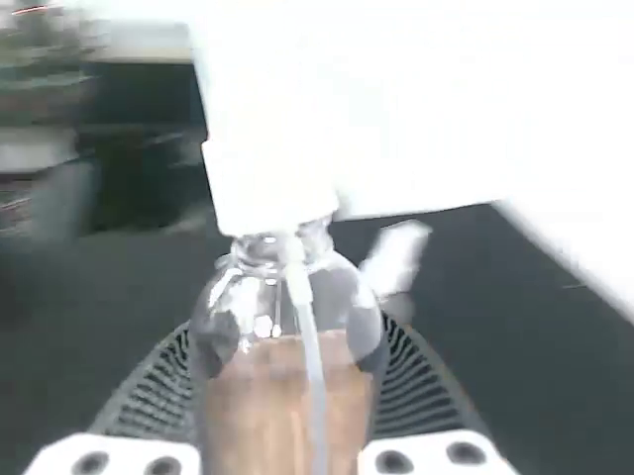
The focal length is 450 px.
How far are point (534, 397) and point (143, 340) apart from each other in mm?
302

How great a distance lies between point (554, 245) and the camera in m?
0.48

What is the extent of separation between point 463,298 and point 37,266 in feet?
1.30

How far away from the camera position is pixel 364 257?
1.489 feet

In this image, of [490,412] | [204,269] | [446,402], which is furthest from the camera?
[204,269]

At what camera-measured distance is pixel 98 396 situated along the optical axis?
0.32 m

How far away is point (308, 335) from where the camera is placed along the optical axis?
9.5cm

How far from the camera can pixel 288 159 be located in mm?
93

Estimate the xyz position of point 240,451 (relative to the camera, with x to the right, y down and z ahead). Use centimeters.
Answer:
(-1.6, 4.7, 9.7)

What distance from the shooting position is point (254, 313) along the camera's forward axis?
9.5 cm

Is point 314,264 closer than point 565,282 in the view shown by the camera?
Yes

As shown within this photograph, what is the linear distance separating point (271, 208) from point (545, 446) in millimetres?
305

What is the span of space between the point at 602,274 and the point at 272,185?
464mm

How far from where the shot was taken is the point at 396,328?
10.7 centimetres

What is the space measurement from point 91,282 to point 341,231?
0.25 metres

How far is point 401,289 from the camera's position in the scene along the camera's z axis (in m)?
0.42

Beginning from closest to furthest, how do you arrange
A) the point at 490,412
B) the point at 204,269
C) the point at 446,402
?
the point at 446,402 → the point at 490,412 → the point at 204,269

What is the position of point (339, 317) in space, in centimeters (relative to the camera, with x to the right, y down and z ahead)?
(0.6, 1.9, 9.8)

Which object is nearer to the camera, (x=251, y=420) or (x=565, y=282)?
(x=251, y=420)

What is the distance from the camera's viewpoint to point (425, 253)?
0.46 metres

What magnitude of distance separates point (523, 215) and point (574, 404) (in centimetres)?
25.1

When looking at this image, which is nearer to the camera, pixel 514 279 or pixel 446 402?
pixel 446 402

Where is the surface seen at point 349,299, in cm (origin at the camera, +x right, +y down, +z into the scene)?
(0.8, 1.5, 10.0)
